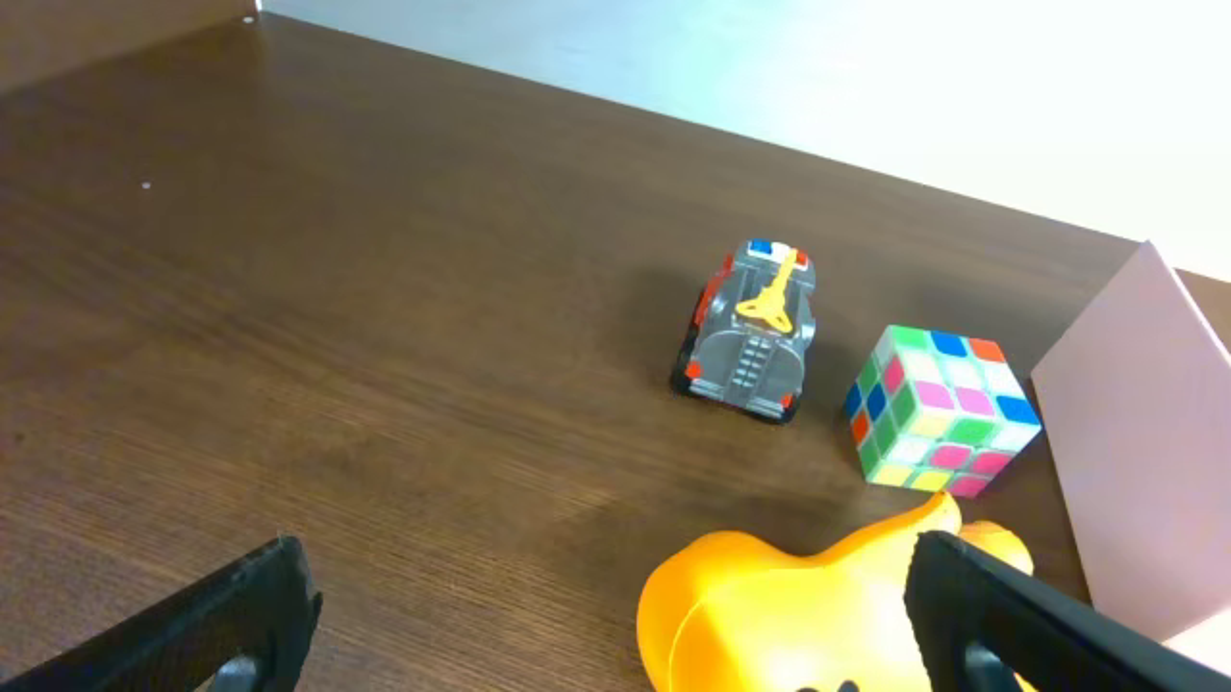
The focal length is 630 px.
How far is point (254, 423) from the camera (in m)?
0.277
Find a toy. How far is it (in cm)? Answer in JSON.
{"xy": [754, 327], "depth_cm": 27.6}
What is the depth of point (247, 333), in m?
0.316
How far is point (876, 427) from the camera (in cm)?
30.2
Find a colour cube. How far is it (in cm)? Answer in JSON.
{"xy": [943, 416], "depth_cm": 26.8}
